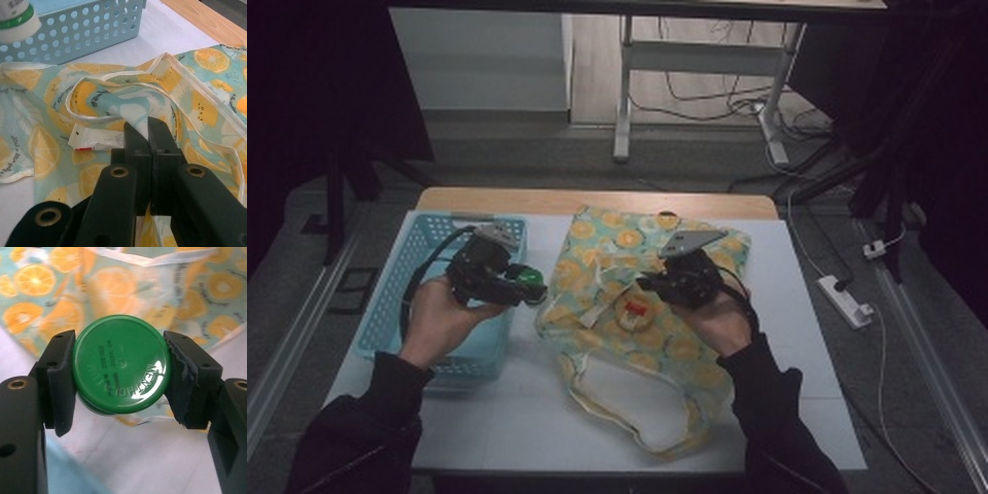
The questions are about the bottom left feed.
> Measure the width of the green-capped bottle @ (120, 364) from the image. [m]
I'd put it at 0.036 metres.
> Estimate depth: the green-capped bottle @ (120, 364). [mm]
79 millimetres, roughly.
